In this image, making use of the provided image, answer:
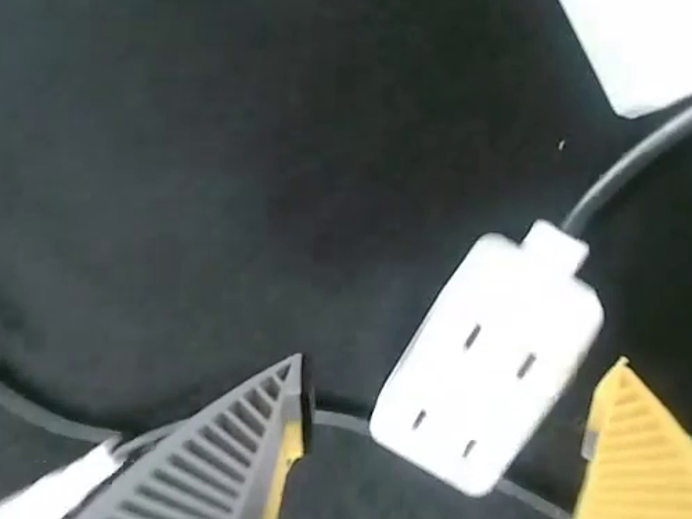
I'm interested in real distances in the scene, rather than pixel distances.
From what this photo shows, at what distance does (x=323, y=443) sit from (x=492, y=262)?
0.214 feet

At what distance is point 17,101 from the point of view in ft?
0.514

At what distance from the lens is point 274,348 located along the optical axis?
0.156m

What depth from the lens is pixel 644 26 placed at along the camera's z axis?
0.409 ft

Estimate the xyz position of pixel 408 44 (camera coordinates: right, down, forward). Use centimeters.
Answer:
(1.4, -4.7, 13.9)

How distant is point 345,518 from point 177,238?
0.083 meters

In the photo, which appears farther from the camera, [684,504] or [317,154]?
[317,154]

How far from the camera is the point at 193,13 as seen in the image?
0.146 meters

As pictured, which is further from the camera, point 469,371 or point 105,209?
point 105,209

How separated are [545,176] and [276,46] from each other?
6.7 centimetres

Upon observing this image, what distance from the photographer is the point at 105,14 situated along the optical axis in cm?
14.9

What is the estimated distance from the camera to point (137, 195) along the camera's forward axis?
15.5cm

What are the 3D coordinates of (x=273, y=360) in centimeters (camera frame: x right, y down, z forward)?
(-1.8, 2.5, 15.7)

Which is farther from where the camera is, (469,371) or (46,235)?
(46,235)

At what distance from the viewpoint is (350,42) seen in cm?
14.1

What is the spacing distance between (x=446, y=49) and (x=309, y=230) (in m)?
0.050

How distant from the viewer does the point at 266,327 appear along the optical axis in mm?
155

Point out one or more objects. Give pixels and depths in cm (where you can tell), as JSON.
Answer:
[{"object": "white socket block", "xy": [489, 363], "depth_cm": 12.7}, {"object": "black cord", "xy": [666, 140]}]
